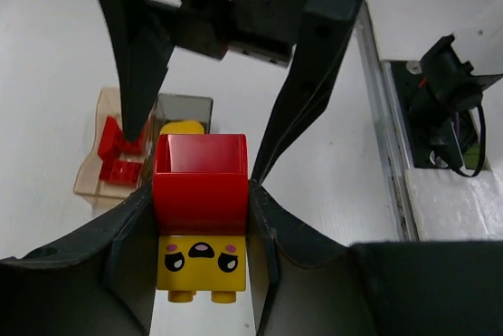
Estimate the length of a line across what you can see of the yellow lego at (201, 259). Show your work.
Actual size ≈ 1.8 cm
Edges: (201, 236), (201, 290)
Size in pixels = 290 - 236 = 54 px
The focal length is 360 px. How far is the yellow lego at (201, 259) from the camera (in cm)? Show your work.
Depth = focal length × actual size / size in pixels = 360 × 1.8 / 54 = 12.0 cm
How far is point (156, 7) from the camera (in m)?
0.217
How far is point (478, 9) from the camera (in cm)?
67.5
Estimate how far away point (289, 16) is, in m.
0.171
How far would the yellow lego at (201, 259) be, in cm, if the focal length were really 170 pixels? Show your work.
Depth = focal length × actual size / size in pixels = 170 × 1.8 / 54 = 5.7 cm
